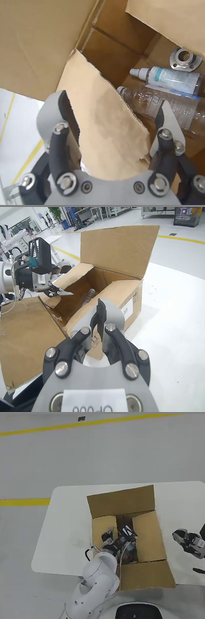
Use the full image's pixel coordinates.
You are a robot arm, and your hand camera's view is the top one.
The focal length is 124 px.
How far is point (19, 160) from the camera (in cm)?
252.8
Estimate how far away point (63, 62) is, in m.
0.19
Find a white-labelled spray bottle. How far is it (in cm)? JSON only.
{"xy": [171, 79], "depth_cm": 21.9}
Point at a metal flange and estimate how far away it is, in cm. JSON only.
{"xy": [185, 59], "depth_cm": 23.4}
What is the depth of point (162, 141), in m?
0.08
